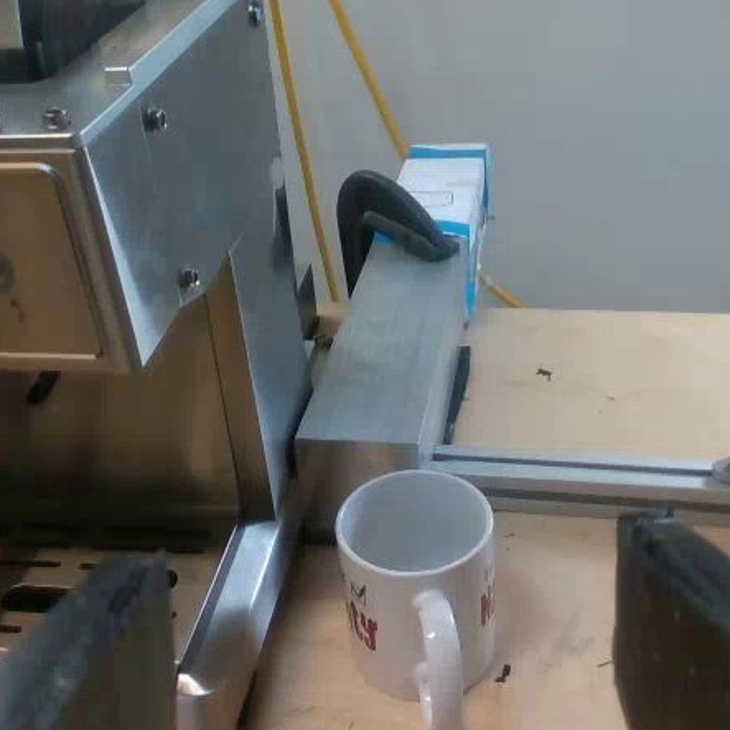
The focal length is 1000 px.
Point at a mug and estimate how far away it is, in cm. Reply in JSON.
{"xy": [414, 528], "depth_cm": 56.1}
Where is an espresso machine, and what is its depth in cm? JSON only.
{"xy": [66, 386], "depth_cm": 56.1}
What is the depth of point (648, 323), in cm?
83.5
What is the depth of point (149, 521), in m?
0.59
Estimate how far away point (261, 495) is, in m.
0.58
